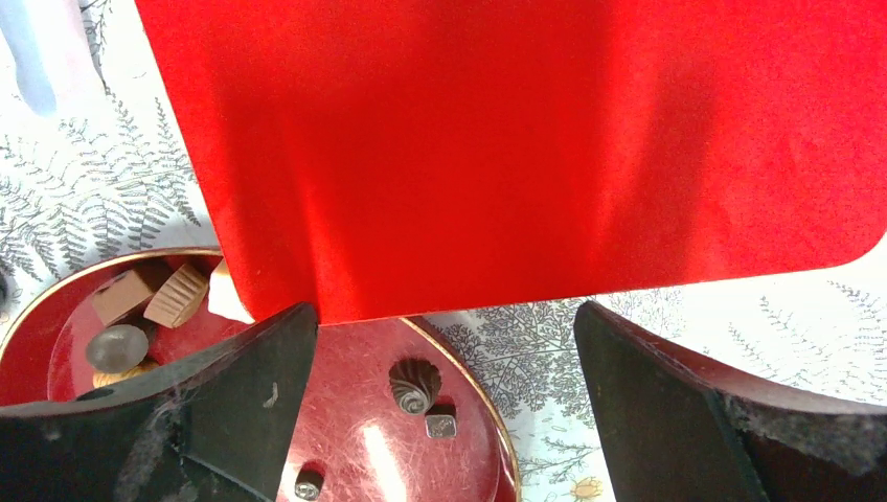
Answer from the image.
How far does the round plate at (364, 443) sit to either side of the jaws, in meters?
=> 0.049 metres left
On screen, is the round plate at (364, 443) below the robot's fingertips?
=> Yes
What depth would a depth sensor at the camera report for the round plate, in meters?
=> Approximately 0.271 metres
